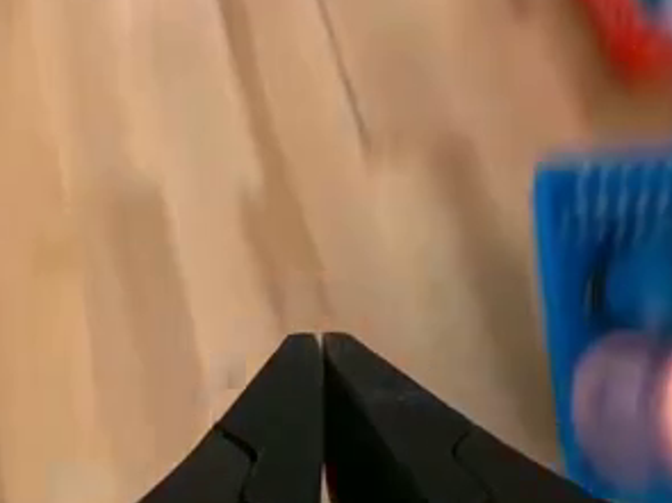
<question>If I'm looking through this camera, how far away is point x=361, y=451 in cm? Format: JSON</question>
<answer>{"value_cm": 8.1}</answer>
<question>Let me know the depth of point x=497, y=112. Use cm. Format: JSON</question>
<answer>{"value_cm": 31.7}</answer>
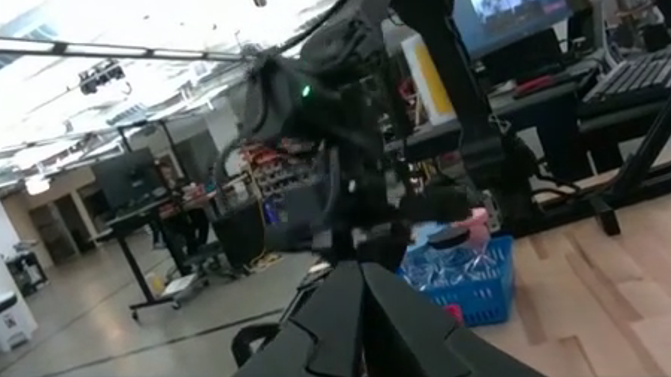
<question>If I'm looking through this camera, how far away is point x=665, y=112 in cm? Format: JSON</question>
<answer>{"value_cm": 62.8}</answer>
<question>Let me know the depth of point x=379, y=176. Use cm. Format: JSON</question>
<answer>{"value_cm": 42.6}</answer>
